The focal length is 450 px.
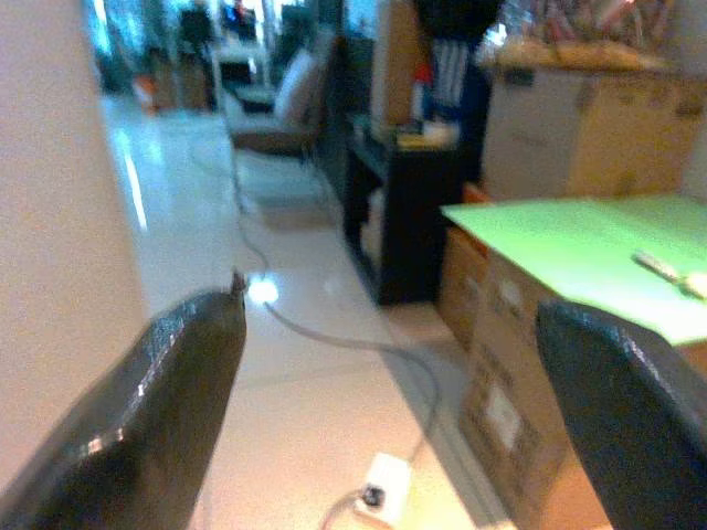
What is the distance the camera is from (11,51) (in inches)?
9.11

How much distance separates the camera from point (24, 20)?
24.6 cm

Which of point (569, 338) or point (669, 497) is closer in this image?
point (669, 497)

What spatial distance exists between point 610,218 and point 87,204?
2.676ft

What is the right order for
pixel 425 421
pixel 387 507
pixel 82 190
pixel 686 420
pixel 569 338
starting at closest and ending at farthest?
pixel 686 420
pixel 569 338
pixel 82 190
pixel 387 507
pixel 425 421

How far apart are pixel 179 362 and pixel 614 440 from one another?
2.81 inches

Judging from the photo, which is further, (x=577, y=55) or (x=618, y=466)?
(x=577, y=55)

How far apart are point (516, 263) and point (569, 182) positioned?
404 mm

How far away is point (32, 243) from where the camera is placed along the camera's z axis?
0.776 ft

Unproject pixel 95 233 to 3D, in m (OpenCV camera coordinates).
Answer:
(-0.191, -0.023, 0.322)

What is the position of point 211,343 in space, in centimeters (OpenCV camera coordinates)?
(-2.7, 1.4, 8.0)

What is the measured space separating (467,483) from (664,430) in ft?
3.200

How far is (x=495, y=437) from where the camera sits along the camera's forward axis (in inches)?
36.39

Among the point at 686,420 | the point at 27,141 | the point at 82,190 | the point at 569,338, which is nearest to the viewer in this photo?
the point at 686,420

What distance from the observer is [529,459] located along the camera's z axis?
821 millimetres

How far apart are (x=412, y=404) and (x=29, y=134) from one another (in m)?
0.992

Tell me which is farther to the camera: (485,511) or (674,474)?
(485,511)

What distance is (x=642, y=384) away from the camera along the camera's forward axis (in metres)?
0.067

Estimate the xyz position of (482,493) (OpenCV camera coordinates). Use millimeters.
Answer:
(249, 461, 905)

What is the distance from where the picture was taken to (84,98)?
0.317 metres

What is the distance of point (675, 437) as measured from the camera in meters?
0.061

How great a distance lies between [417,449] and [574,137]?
73.9cm

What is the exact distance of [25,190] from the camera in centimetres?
23.4
